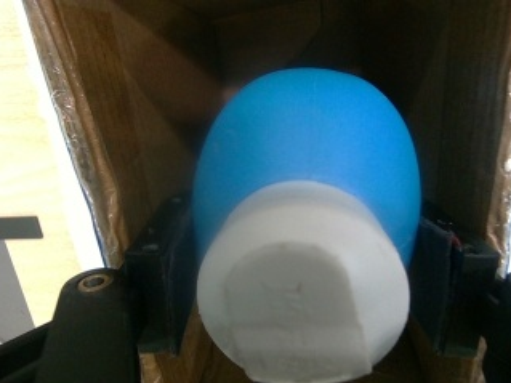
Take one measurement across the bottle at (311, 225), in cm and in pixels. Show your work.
True span ≈ 5.2 cm
Opposite edges: (194, 225), (417, 225)
Apparent span = 417 - 194 = 223 px
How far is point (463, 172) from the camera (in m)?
0.085
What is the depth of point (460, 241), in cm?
7.0
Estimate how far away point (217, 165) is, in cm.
8.0
